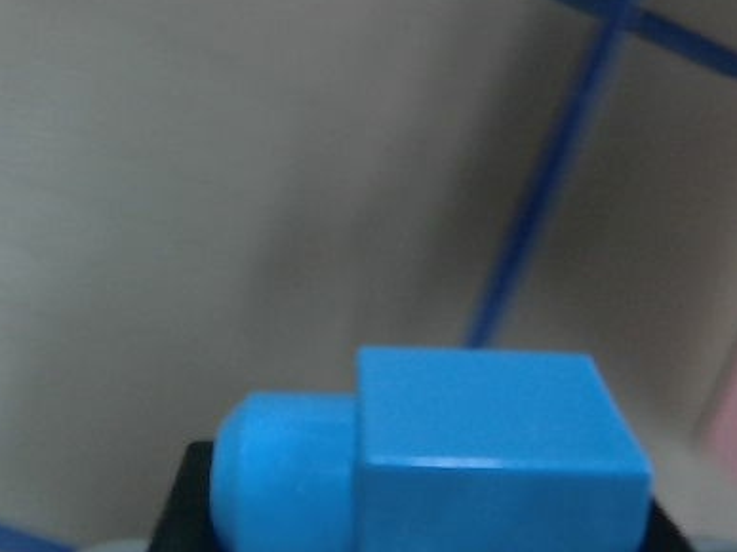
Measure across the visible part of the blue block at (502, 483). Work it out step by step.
Physical span ≈ 3.6 cm
Edges: (355, 480), (650, 486)
Span in pixels = √((650 − 355)² + (486 − 480)²) = 295 px
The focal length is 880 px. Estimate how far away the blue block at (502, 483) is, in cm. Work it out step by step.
Distance from the camera = focal length × physical span / span in pixels = 880 × 3.6 / 295 = 10.7 cm
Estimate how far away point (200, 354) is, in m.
0.301
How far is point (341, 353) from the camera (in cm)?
30.8
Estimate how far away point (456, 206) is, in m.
0.310
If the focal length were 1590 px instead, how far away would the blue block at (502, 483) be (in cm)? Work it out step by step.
Distance from the camera = focal length × physical span / span in pixels = 1590 × 3.6 / 295 = 19.4 cm
